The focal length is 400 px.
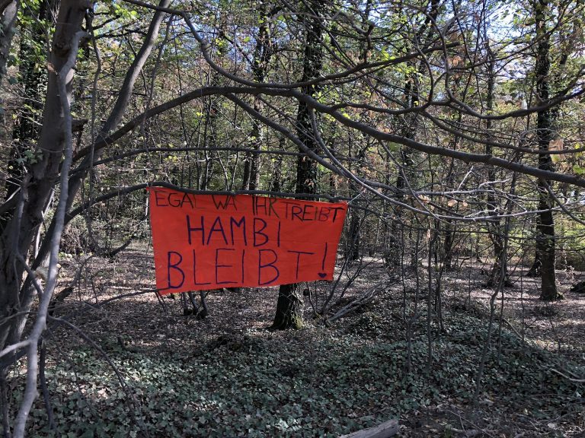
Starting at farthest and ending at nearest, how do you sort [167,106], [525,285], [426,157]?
[525,285]
[426,157]
[167,106]

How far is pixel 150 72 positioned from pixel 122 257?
8.61 meters

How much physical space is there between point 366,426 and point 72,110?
5.37 meters

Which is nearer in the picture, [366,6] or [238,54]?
[366,6]

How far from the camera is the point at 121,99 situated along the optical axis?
11.4 feet

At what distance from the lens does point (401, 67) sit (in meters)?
5.70

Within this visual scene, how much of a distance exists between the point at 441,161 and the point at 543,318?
592cm

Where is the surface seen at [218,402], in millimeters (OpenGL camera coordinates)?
(-776, -1941, -4227)

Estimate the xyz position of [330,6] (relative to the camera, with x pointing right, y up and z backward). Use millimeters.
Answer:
(361, 2039, -3836)

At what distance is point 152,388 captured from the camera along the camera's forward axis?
424 cm

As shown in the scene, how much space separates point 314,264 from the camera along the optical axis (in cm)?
413

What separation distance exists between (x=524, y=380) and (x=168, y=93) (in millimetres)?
7099

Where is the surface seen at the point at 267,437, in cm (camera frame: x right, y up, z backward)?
(-23, -202, -369)

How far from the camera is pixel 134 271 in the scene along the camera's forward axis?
35.6 feet

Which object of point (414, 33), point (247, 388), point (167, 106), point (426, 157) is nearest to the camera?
point (414, 33)

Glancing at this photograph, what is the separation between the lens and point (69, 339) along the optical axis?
5633 mm

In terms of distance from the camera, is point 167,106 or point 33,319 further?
point 33,319

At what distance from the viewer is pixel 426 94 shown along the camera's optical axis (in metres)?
6.34

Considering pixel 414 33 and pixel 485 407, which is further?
pixel 485 407

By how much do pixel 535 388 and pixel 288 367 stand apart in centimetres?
313

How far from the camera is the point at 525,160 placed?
5656 millimetres

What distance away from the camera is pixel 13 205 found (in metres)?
3.34

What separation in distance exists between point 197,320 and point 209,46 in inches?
202
